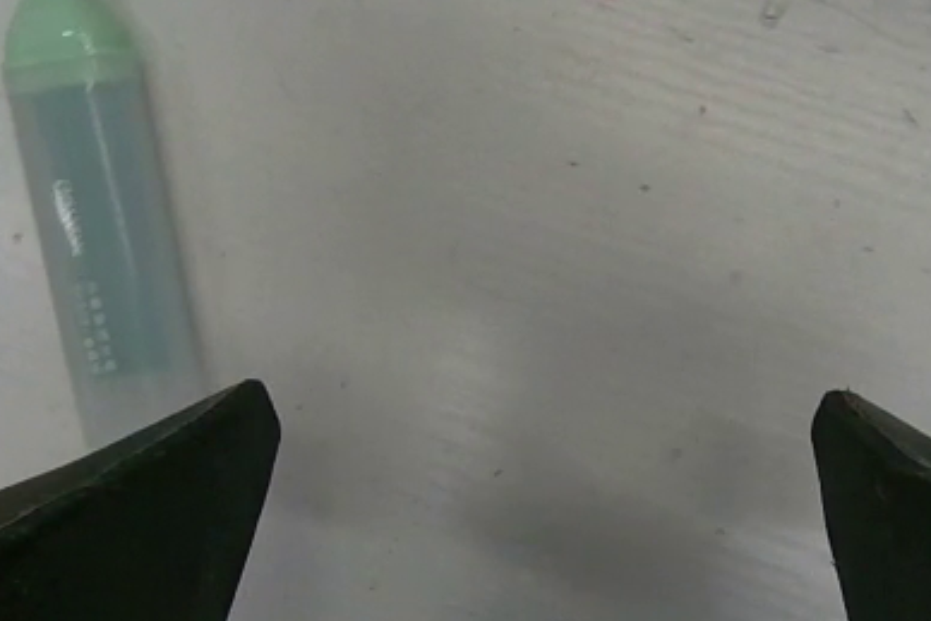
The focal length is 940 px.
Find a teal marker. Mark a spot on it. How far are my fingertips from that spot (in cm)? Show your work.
Where the fingertips would meet: at (541, 413), depth ≈ 14.9 cm
Teal marker: at (77, 92), depth ≈ 16.6 cm
Forward = object depth − fingertip depth = 16.6 − 14.9 = 1.7 cm
Right of the fingertips ≈ -8.3 cm
Down from the fingertips ≈ -5.5 cm
Distance = √(forward² + right² + down²) = √(1.7² + (-8.3)² + (-5.5)²) = 10.1 cm
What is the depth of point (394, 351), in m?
0.182
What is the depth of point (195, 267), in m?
0.182
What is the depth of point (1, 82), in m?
0.180
